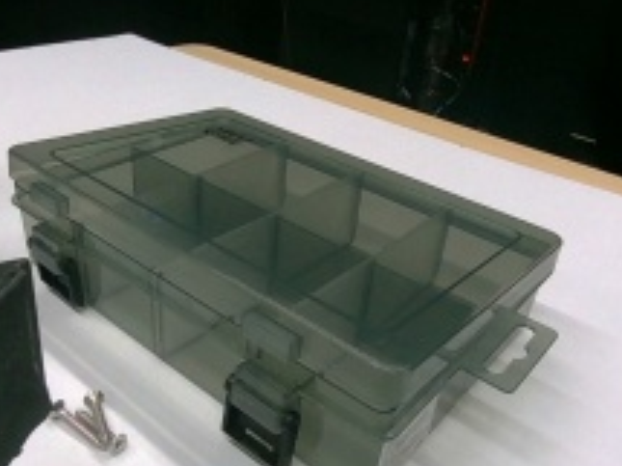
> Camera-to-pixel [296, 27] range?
It's about 2055 mm away.
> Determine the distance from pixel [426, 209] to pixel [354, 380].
It's about 136 mm.
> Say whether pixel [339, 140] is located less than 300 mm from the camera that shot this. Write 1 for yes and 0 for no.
0
